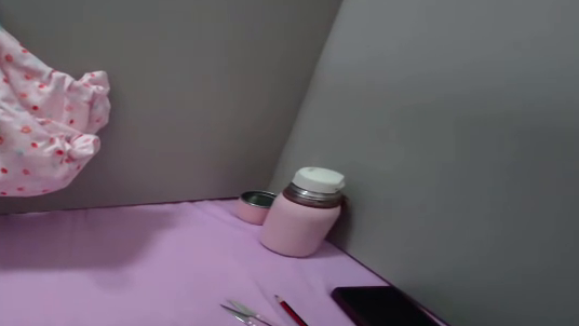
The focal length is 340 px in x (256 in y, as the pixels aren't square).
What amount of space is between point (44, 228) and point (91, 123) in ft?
0.760

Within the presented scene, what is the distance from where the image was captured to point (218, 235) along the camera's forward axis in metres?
0.509

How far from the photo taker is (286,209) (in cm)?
48.7

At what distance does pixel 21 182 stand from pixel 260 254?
0.343 m

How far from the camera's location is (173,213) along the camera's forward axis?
54.4 cm

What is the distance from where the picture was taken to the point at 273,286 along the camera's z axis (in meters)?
0.423

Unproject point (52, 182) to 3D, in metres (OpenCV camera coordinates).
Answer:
(-0.221, 0.019, 0.284)

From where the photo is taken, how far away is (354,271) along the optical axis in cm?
50.1

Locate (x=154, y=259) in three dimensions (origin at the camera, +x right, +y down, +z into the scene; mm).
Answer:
(-158, 165, 408)

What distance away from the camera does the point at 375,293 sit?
0.463m

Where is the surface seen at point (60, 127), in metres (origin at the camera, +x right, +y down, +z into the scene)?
(-0.228, -0.060, 0.315)

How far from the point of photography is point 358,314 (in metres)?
0.416

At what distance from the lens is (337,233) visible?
0.544 metres

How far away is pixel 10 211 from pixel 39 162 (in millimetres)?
271

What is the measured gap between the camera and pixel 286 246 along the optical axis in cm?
49.2
